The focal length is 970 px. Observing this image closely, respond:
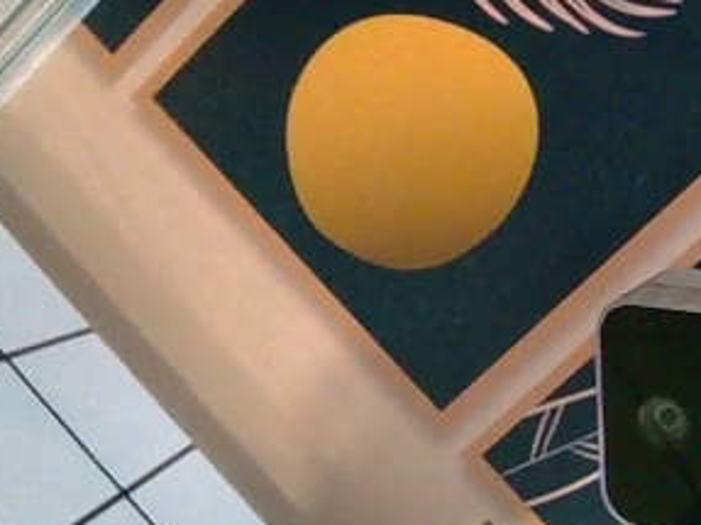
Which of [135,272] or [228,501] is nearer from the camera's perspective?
[228,501]

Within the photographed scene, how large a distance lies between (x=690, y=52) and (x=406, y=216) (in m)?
0.223

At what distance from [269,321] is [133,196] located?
13.6cm

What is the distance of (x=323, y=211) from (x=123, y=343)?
0.561ft

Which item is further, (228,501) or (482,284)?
(482,284)

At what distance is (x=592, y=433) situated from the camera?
662 mm

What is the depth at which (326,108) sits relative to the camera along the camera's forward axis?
686mm

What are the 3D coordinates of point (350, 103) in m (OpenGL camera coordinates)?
(0.001, 0.112, -0.681)

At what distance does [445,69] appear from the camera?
662 millimetres

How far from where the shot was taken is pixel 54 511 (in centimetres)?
49.7

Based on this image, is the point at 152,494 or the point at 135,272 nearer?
the point at 152,494

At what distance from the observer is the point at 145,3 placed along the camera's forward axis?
711mm

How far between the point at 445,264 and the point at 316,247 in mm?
94

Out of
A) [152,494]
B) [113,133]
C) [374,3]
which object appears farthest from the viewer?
[113,133]

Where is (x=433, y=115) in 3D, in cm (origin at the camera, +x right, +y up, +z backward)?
(5.8, 10.2, -66.7)

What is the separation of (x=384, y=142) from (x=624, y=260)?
0.606 ft

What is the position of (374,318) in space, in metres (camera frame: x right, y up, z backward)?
(0.019, -0.040, -0.693)

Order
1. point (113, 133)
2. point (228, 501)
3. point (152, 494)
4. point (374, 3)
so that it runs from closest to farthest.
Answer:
point (152, 494) → point (228, 501) → point (374, 3) → point (113, 133)

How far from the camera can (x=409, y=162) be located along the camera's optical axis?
675 mm

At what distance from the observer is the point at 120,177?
0.730 m

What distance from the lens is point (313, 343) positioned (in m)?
0.706

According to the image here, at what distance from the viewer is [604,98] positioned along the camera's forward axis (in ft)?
2.087

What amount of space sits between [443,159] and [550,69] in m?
0.096
